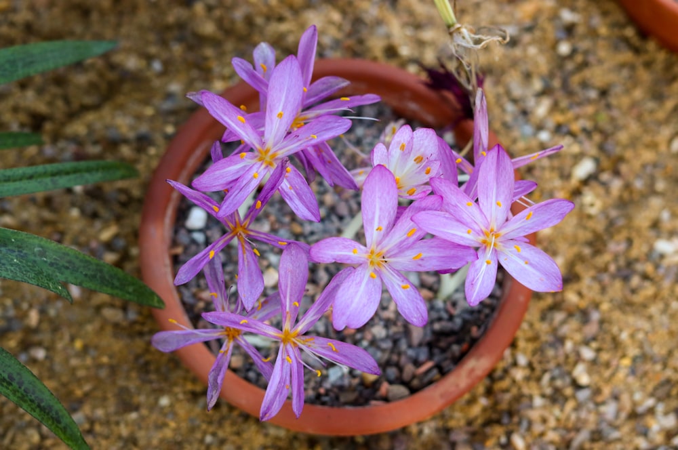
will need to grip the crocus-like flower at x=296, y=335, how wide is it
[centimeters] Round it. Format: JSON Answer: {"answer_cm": 7}
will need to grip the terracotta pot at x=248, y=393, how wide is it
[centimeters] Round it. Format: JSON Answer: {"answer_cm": 19}
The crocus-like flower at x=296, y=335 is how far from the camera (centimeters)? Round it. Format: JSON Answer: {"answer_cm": 40}
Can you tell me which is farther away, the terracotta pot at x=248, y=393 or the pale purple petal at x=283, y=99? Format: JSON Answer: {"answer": "terracotta pot"}
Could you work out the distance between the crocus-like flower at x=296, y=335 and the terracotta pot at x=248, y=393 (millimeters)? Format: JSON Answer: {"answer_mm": 96}
